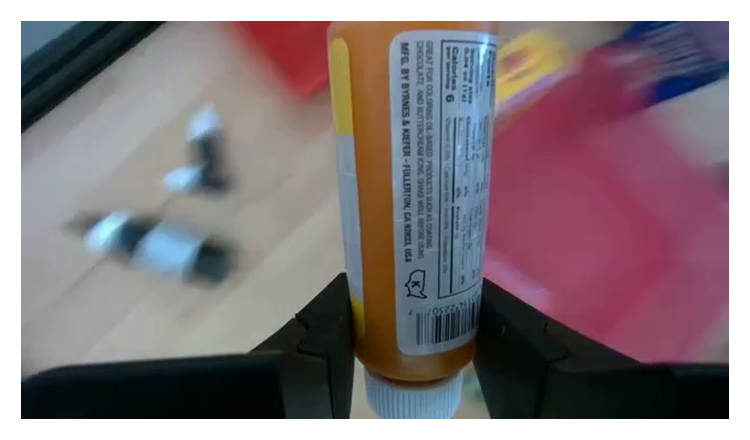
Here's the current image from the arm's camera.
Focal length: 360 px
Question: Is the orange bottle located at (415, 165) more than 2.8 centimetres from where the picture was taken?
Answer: Yes

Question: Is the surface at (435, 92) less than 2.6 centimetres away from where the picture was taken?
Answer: No

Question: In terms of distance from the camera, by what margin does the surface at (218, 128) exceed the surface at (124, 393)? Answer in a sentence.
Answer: The surface at (218, 128) is farther by 27.0 centimetres.

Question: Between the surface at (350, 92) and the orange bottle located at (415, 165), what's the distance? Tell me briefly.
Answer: roughly 1.7 centimetres

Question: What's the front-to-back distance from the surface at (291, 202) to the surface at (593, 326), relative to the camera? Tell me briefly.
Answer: Approximately 4.7 centimetres.

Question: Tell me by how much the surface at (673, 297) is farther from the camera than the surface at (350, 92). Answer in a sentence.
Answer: The gap is 29.6 centimetres.

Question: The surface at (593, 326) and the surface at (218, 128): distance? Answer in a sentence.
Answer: I'd say 40.6 centimetres.

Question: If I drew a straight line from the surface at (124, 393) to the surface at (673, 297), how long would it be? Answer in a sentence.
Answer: That's roughly 46.2 centimetres.

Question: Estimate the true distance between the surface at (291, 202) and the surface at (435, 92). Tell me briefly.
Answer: Close to 26.8 centimetres.

